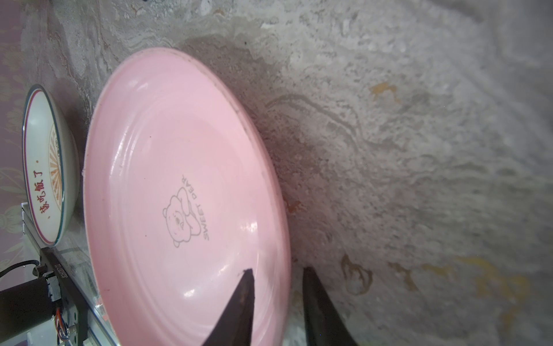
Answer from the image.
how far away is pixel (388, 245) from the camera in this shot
7.9 cm
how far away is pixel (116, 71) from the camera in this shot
12.7 cm
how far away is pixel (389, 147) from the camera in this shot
7.8 cm
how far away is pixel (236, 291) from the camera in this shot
7.8 cm
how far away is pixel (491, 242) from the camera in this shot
6.4 cm
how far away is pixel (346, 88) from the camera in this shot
8.5 cm
